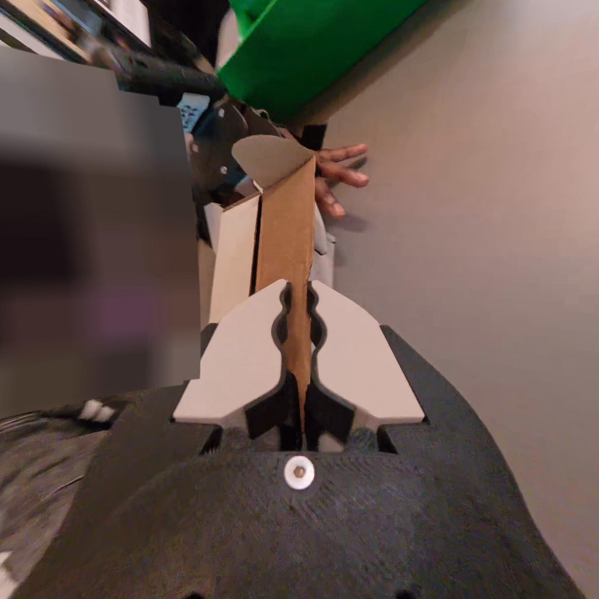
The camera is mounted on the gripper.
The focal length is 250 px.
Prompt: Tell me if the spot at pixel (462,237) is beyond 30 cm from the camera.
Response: Nope.

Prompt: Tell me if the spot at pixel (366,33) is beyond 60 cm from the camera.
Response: Nope.

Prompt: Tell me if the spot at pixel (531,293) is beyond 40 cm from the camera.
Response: Nope.

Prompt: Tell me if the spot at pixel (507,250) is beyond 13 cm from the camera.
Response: Yep.

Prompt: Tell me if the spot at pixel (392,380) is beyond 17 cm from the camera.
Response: Nope.

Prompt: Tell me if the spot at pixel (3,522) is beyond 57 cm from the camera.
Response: Nope.

